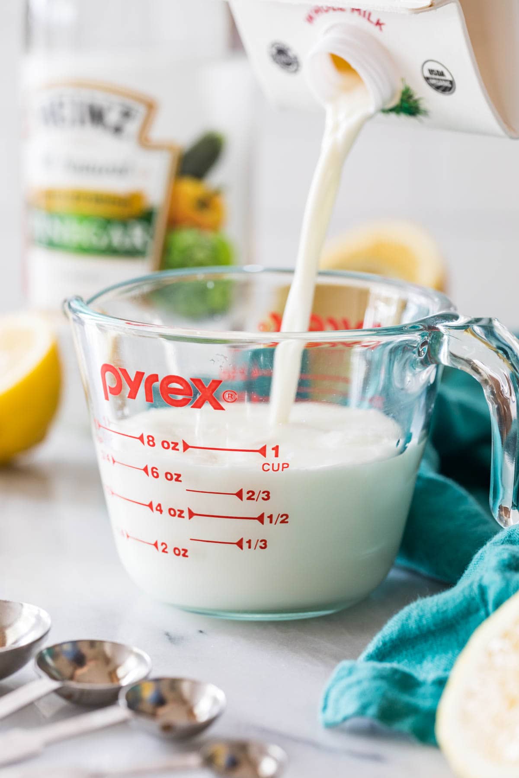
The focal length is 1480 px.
Q1. How much is the width of the bottle label? Use a full sentence.
A1. To fit around the bottle label, the fingers should spread 0.069 m.

Q2. For the bottle label and the measuring spoon handle at x=83, y=723, whose distance to the camera is larger? Use a full sentence.
A2. Of the pair the bottle label and the measuring spoon handle at x=83, y=723, the one farther out is the bottle label.

Q3. What's the span of the stream of pouring milk along its longest direction? Use a full sentence.
A3. At full length, the stream of pouring milk measures close to 0.102 m.

Q4. How far is the halved lemon at x=389, y=253 from the red pyrex logo at x=166, y=387? Use a full sentence.
A4. Taking depth into account, the halved lemon at x=389, y=253 and the red pyrex logo at x=166, y=387 are 0.229 m apart.

